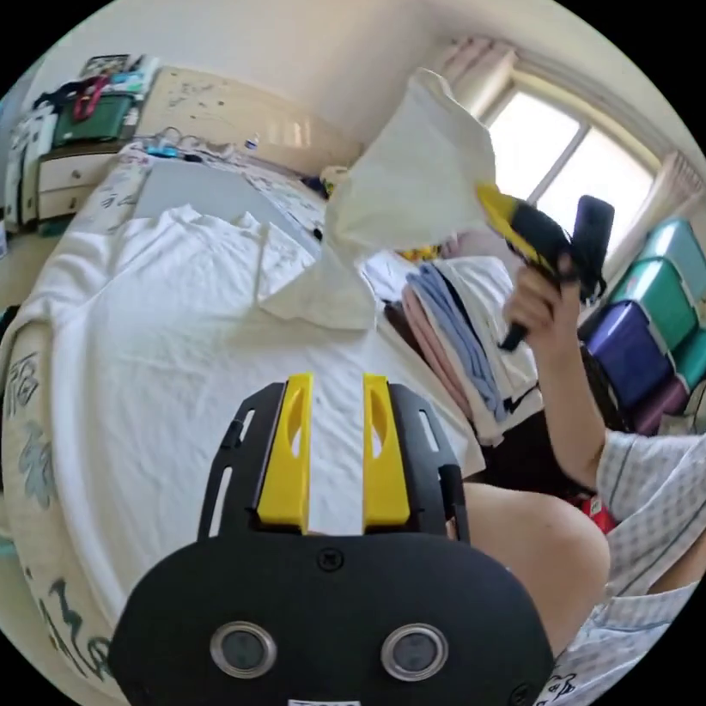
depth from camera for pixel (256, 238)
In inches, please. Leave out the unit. 18.7
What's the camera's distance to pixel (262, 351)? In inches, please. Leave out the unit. 10.7
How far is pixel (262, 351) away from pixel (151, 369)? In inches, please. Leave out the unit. 4.9
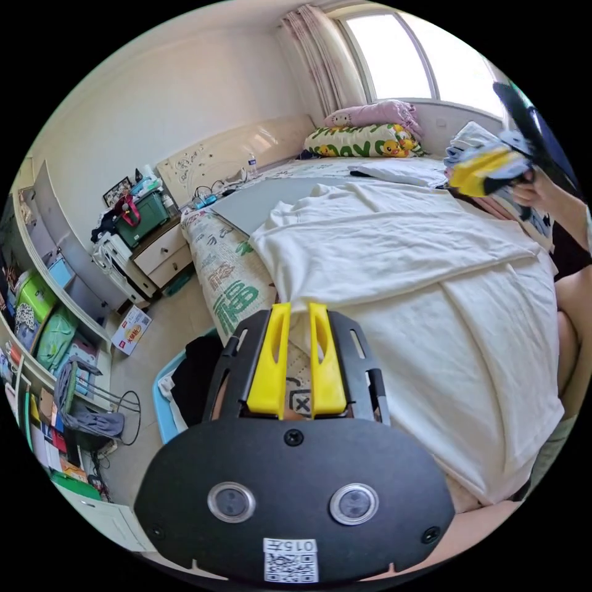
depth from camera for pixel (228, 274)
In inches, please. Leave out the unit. 14.3
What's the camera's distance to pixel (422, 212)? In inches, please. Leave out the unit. 10.3
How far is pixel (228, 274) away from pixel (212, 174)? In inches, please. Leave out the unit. 68.7
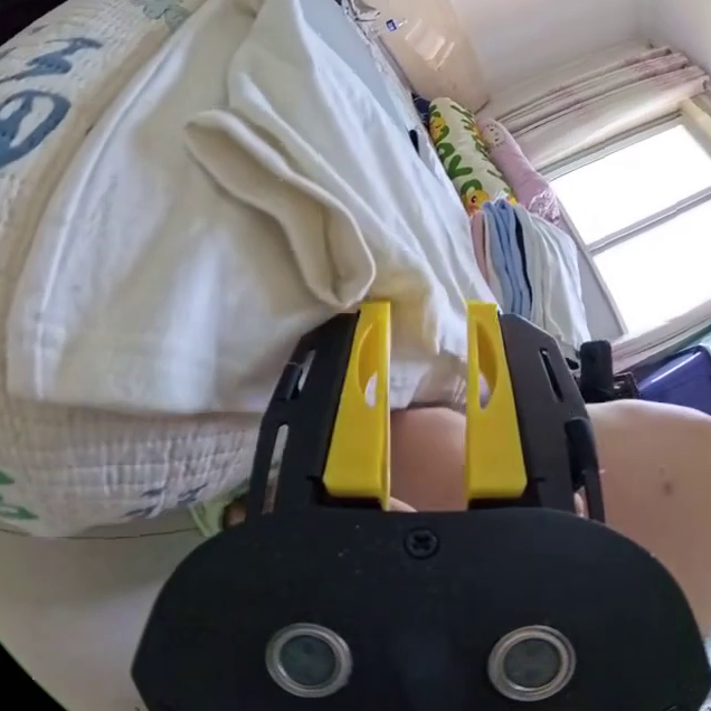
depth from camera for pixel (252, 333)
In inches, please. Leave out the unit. 4.9
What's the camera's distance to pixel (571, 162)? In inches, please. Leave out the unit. 66.1
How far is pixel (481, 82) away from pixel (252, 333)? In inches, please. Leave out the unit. 115.0
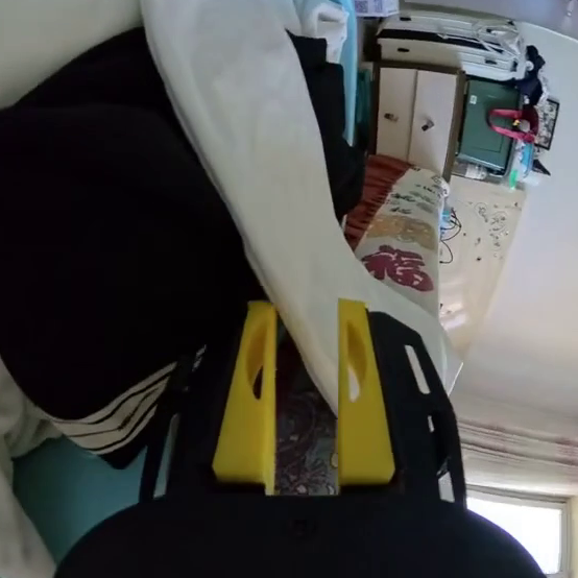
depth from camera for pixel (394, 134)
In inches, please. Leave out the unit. 48.4
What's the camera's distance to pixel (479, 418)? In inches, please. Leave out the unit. 83.7
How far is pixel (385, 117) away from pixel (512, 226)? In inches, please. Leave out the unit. 46.8
